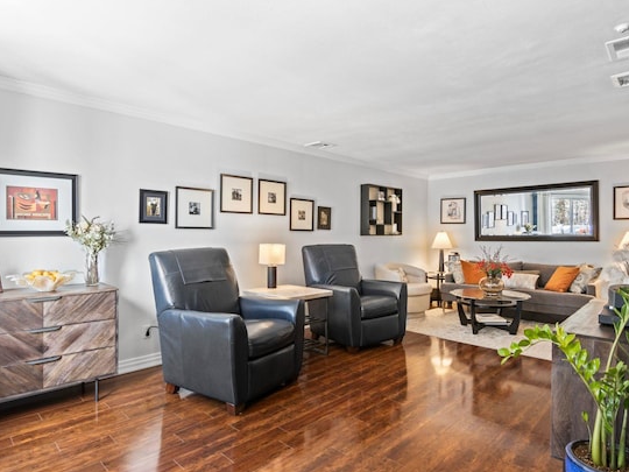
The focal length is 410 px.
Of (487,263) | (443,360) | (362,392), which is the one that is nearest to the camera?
(362,392)

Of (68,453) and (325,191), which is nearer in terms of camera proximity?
(68,453)

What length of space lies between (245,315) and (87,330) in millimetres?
1238

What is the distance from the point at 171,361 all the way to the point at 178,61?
7.04 feet

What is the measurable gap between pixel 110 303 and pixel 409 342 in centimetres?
312

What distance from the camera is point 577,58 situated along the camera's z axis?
261 centimetres

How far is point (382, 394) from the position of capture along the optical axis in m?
3.11

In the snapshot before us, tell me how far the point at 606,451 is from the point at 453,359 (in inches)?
88.8

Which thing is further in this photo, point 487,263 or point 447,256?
point 447,256

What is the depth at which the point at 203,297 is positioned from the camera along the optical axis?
3383mm

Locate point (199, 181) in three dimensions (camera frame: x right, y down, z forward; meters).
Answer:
(-1.17, -0.56, 4.14)

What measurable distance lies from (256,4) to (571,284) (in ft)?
17.4

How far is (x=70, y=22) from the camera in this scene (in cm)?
220

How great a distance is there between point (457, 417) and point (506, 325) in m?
2.57

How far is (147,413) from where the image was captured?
2790 millimetres

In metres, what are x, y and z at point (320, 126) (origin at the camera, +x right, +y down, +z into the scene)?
(0.07, -1.14, 4.23)

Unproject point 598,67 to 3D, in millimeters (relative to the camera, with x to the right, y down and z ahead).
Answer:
(1895, -1128, 2725)

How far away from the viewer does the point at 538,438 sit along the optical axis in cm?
242

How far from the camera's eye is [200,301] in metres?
3.36

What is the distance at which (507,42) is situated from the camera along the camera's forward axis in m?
2.39

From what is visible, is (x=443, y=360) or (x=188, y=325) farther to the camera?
(x=443, y=360)

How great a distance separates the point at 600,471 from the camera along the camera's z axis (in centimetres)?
163

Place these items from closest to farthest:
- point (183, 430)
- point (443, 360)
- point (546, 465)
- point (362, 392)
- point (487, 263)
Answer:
point (546, 465), point (183, 430), point (362, 392), point (443, 360), point (487, 263)
